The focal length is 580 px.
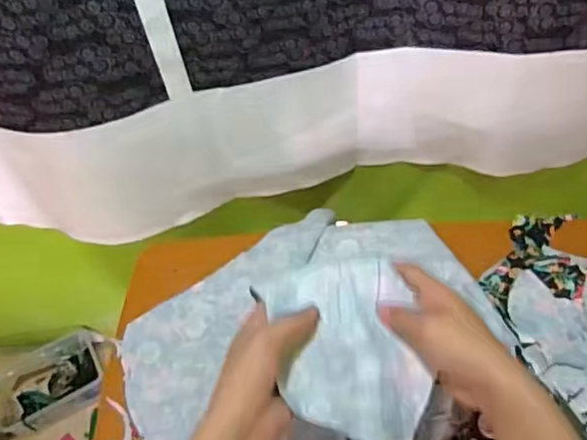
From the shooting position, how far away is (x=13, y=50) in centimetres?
63.0

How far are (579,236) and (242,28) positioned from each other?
22.73 inches

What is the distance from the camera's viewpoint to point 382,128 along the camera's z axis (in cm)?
85.4

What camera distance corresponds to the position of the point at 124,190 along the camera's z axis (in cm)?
84.2

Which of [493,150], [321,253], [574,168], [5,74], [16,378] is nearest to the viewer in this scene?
[5,74]

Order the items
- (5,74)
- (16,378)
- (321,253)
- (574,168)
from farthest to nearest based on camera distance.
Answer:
(16,378)
(574,168)
(321,253)
(5,74)

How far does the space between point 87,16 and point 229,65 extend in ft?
0.542

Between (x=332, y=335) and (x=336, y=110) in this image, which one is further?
(x=336, y=110)

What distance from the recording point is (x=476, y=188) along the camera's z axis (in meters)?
1.017

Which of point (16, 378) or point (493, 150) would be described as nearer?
point (493, 150)

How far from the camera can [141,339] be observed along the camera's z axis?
2.268ft

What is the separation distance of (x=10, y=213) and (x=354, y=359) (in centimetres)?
68.1

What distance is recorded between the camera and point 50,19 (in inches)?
24.06

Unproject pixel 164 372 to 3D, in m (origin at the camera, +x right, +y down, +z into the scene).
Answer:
(-0.147, 0.175, 0.666)

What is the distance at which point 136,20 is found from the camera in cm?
64.0

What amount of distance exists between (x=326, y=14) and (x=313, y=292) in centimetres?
37.8

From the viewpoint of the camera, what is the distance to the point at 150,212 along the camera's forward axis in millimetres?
876

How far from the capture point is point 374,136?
0.867 meters

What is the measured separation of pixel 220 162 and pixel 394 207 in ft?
1.161

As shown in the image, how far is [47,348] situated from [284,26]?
1036mm

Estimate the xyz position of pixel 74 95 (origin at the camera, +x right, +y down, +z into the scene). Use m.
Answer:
(-0.250, -0.143, 0.678)

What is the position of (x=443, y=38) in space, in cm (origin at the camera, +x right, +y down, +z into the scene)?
(19.2, -23.0, 72.8)

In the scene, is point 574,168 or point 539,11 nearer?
point 539,11
